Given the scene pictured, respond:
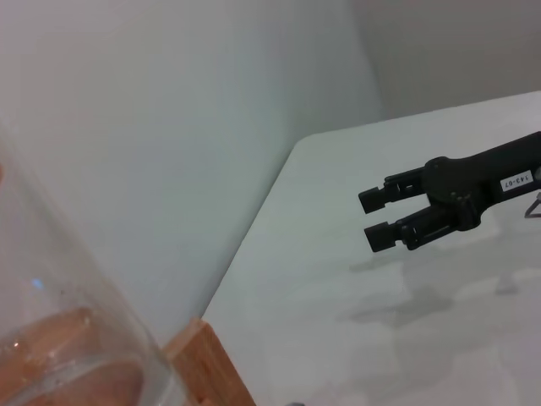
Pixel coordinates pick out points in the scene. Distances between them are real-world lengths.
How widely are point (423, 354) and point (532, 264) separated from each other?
0.439 ft

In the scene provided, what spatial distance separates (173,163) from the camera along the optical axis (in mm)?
528

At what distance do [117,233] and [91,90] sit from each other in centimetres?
12.4

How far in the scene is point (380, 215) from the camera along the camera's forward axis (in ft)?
1.909

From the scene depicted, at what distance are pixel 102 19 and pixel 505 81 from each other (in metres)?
0.714

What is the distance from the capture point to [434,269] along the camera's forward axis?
48.8 cm

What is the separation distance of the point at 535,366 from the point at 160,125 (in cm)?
38.3

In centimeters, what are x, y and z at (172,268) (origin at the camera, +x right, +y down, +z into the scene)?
(-9.3, 6.4, 51.9)

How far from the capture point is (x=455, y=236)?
0.516 m

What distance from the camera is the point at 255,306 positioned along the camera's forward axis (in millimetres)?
527

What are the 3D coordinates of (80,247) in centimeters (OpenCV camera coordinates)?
(-14.9, 3.4, 42.0)

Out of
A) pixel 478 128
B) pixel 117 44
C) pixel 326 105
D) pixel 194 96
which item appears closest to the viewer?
pixel 117 44

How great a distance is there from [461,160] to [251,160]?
310mm

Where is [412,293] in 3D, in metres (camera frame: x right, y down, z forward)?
(0.135, 0.081, 0.471)

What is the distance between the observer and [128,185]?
471mm

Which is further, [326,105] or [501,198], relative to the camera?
[326,105]

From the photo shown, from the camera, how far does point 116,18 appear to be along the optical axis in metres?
0.463

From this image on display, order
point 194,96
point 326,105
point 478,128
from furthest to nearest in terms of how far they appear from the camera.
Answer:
point 326,105 > point 478,128 > point 194,96

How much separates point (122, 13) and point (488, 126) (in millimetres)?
466

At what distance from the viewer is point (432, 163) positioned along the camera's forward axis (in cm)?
42.6

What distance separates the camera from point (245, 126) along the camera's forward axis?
658 mm

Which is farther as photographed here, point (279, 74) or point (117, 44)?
point (279, 74)
